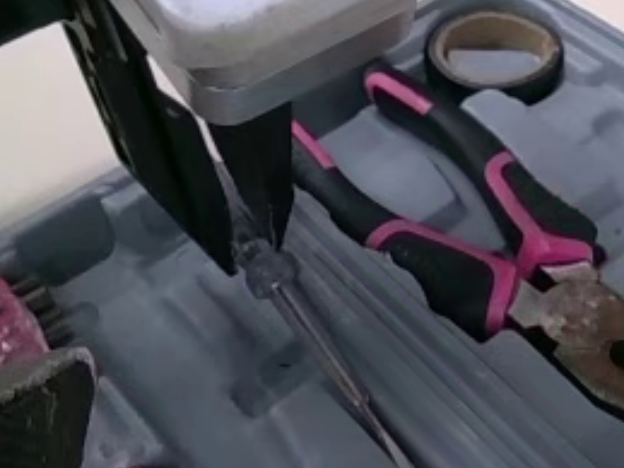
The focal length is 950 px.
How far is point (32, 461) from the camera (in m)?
0.084
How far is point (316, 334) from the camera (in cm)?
24.4
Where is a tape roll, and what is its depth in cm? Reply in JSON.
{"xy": [478, 51], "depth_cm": 30.9}
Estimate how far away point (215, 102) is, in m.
0.142
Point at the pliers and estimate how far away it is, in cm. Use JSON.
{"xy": [548, 293], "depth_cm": 24.1}
